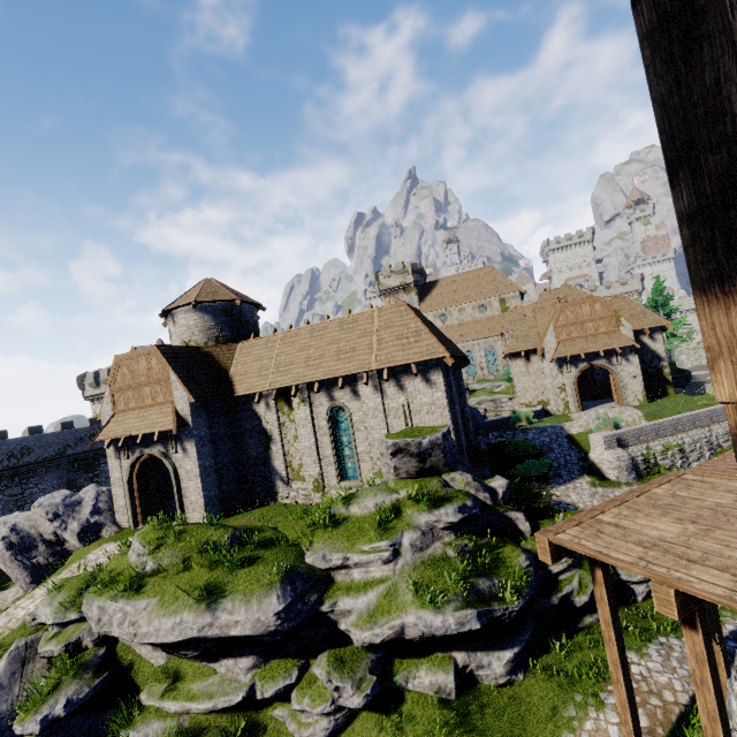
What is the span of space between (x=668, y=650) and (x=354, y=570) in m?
9.75

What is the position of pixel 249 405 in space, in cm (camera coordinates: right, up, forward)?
(-658, -207, 2036)

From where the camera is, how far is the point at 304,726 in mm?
9781

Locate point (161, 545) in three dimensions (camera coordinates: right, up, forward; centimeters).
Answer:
(-682, -583, 1216)

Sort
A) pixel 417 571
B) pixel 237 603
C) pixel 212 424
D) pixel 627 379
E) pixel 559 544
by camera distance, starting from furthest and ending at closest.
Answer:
pixel 627 379
pixel 212 424
pixel 417 571
pixel 237 603
pixel 559 544

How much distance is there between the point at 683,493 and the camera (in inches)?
328

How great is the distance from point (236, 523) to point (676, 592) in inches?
635

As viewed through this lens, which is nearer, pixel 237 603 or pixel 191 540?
pixel 237 603

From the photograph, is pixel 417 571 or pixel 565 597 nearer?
pixel 417 571

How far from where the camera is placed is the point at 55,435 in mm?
36969

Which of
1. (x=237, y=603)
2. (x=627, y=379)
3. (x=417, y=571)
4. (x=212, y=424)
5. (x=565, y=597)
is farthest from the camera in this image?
(x=627, y=379)

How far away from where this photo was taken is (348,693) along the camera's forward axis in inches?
375

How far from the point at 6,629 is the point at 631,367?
38823 mm

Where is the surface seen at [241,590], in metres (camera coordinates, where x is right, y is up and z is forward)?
(-3.56, -6.21, 10.32)

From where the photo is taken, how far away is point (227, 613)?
32.8 feet

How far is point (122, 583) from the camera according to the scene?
10.9m

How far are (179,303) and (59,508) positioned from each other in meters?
12.5

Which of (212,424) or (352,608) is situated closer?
(352,608)

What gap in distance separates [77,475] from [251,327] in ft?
98.2

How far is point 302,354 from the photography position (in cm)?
1964

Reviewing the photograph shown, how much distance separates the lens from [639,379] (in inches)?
1140

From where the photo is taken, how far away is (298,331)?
20719mm

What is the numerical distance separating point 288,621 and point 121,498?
48.5 ft
